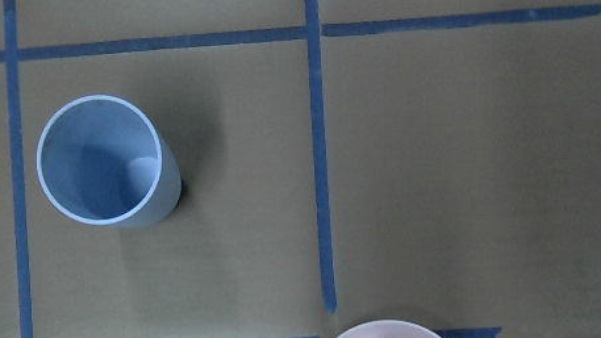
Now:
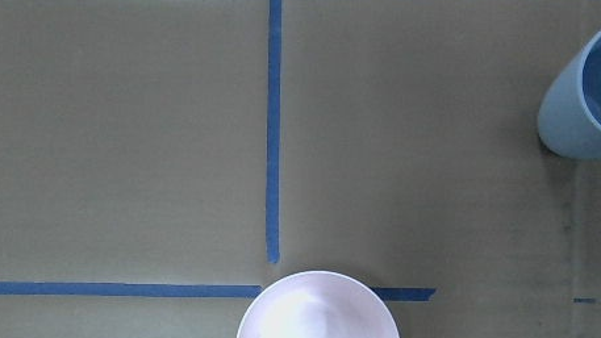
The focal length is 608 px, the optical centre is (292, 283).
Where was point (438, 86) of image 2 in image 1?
[488, 118]
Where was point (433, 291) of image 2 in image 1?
[499, 329]
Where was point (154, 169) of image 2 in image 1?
[202, 225]
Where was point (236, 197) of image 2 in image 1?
[288, 248]
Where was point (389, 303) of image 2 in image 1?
out of view
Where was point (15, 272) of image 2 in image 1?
out of view
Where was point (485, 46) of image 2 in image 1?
[533, 74]
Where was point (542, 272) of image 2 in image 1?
out of view
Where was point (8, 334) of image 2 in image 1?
out of view
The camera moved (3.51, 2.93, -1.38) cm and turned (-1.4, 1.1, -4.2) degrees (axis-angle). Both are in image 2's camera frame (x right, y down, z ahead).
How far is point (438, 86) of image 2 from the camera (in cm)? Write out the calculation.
Match in image 1: (488, 118)
Lens distortion: small
Without the rotation = (488, 118) rotated by (1.4, -1.1, 4.2) degrees = (489, 117)
Shift in x = 489 − 438 = 51 px
Pixels from centre = 489 − 292 = 197 px
Depth = (focal length × move right − pixels from centre × move ahead) ÷ shift = (608 × 3.51 − 197 × (-1.38)) ÷ 51 = (2134.08 − (-271.86)) ÷ 51 = 2405.94 ÷ 51 = 47.2 cm
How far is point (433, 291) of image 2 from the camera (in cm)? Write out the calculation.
Match in image 1: (499, 329)
Lens distortion: small
Without the rotation = (499, 329) rotated by (1.4, -1.1, 4.2) degrees = (482, 328)
Shift in x = 482 − 433 = 49 px
Pixels from centre = 482 − 292 = 190 px
Depth = (focal length × move right − pixels from centre × move ahead) ÷ shift = (608 × 3.51 − 190 × (-1.38)) ÷ 49 = (2134.08 − (-262.2)) ÷ 49 = 2396.28 ÷ 49 = 48.9 cm
